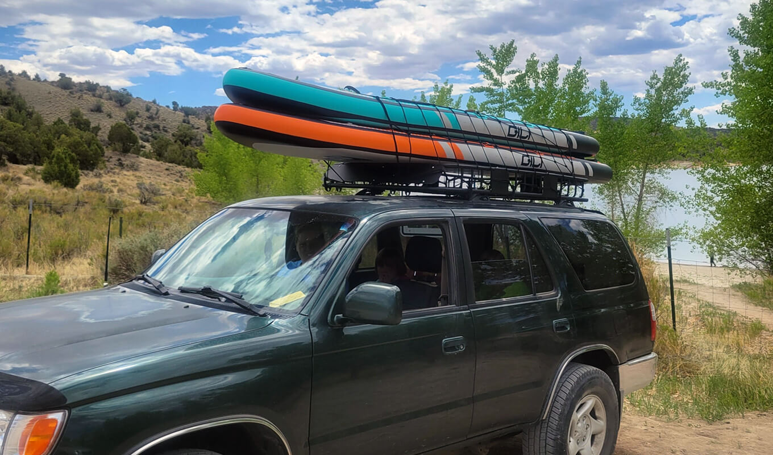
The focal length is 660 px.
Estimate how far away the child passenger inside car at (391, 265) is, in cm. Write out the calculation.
Edges: (391, 247), (391, 283)
Real size ≈ 23.9 cm
Apparent size = 283 - 247 = 36 px
Depth = focal length * real size / apparent size = 660 * 23.9 / 36 = 438.2 cm
